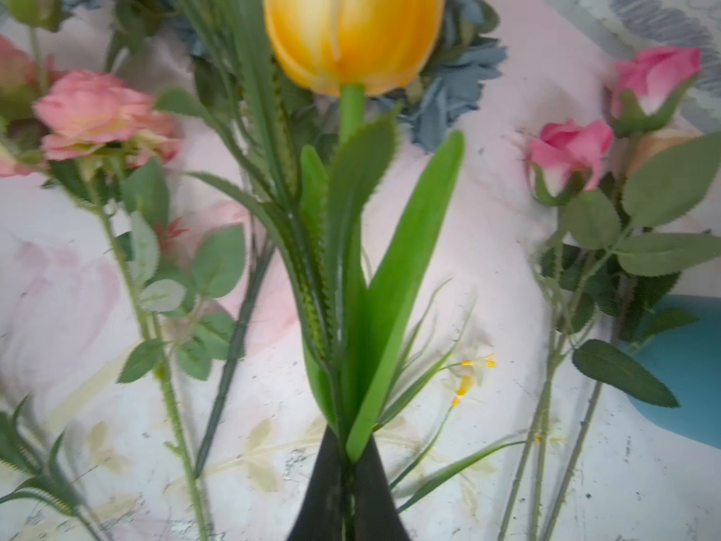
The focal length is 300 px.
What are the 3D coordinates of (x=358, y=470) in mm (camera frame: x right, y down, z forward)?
(-1, 45, 74)

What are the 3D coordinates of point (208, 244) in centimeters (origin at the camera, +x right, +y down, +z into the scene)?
(-11.2, -1.8, 21.8)

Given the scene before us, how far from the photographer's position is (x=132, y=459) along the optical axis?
21.3cm

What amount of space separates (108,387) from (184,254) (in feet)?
0.339

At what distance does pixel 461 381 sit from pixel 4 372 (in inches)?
13.08

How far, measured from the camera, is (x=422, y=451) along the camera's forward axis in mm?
239

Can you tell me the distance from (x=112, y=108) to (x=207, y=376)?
171mm

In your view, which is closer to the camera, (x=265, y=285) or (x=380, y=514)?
(x=380, y=514)

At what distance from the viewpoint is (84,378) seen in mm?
210

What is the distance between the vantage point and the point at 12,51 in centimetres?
16.7

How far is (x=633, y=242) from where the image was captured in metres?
0.230

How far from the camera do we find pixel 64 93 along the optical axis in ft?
0.521

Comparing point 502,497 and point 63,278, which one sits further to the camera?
point 502,497

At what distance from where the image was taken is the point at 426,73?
0.200 meters

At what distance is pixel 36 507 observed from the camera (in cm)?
20.4

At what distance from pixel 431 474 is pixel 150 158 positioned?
0.961 feet

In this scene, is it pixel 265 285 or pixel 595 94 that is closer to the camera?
pixel 265 285
